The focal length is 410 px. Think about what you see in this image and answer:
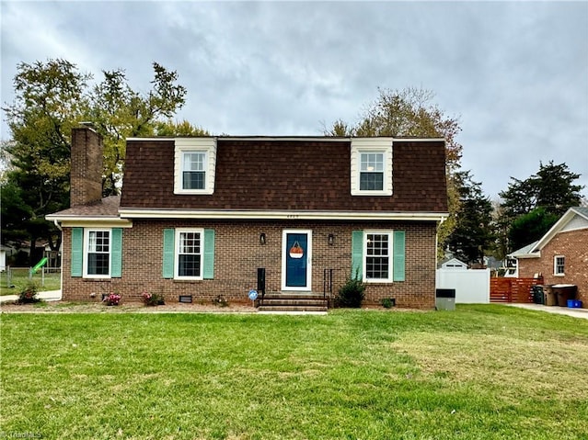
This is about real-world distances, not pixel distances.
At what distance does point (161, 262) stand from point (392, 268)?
7.51 m

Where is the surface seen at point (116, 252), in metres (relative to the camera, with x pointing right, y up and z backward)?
(-5.81, -1.05, -13.49)

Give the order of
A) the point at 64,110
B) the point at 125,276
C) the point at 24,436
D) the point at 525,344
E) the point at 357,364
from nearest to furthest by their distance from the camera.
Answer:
the point at 24,436 < the point at 357,364 < the point at 525,344 < the point at 125,276 < the point at 64,110

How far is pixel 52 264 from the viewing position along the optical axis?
130 feet

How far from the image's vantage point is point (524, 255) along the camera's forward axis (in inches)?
877

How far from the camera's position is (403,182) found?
44.7 feet

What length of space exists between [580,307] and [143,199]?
18.3 meters

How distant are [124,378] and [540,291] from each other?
19875 mm

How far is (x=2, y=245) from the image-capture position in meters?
33.9

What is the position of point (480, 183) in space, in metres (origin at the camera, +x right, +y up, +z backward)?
(22.15, 4.37, -48.85)

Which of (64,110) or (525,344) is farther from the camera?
(64,110)

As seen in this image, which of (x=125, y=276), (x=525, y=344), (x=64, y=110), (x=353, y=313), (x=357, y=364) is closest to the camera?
(x=357, y=364)

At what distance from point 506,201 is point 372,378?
49453 mm

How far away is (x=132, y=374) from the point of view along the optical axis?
5.48 meters

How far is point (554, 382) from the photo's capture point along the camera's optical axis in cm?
539

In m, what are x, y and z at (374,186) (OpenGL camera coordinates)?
(2.70, 1.13, -13.72)

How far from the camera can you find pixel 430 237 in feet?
43.6

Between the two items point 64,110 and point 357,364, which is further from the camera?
point 64,110

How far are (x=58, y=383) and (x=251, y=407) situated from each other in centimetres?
256

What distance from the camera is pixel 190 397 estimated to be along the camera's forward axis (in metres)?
4.65

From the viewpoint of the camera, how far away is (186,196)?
13.6 metres

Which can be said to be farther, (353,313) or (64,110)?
(64,110)

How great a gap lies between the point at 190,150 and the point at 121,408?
35.2 feet
